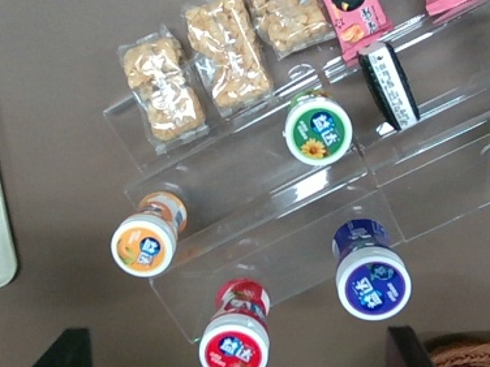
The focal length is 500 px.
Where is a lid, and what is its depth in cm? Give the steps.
Position in the image: (372, 276)
Endpoints: (336, 283), (411, 283)
Span in the image = 411 - 336 = 75 px
Real span ~ 5.5 cm
Distance = focal length * real span / span in the image = 500 * 5.5 / 75 = 36.7 cm
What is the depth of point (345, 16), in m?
0.49
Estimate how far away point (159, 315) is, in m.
0.65
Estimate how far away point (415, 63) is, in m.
0.56
